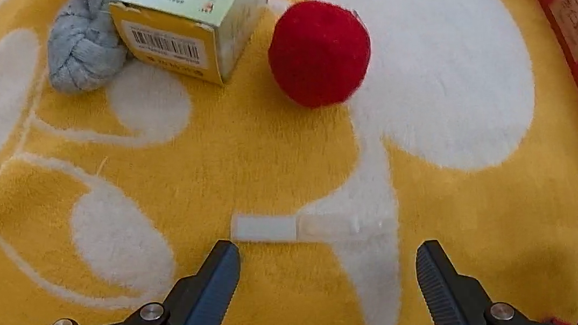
Reading the scene left to right like a line of text, which comes first, the red ball or the grey knotted sock seen at <84, 44>?
the grey knotted sock

If you sort the grey knotted sock seen at <84, 44> and the red ball by x ascending, which is at index 0, the red ball or the grey knotted sock seen at <84, 44>?
the grey knotted sock

If the image were mistakenly rotated 180 degrees, which side of centre would the medicine box seen at <197, 1> land on, left or right?
right

